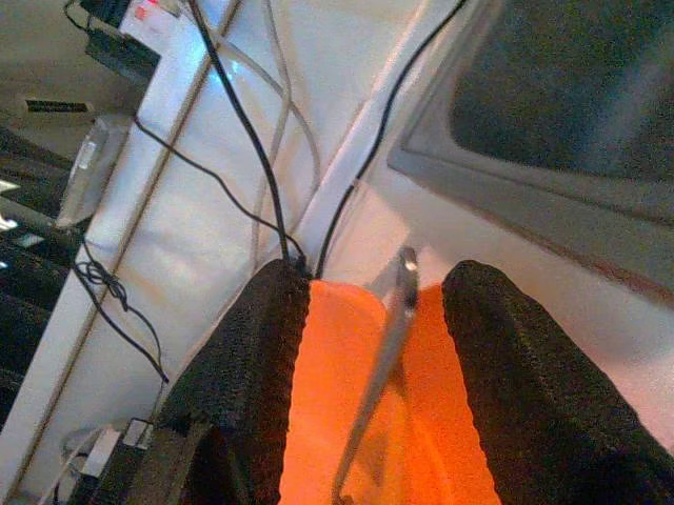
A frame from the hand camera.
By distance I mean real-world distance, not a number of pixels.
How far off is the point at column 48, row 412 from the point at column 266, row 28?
53.3 centimeters
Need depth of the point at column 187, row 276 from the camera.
49.4 centimeters
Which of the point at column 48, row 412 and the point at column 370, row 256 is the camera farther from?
the point at column 48, row 412
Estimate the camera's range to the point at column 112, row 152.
41.7 centimeters
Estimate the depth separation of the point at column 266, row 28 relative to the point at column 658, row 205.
26.7 centimeters
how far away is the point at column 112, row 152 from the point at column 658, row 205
43.7 centimeters
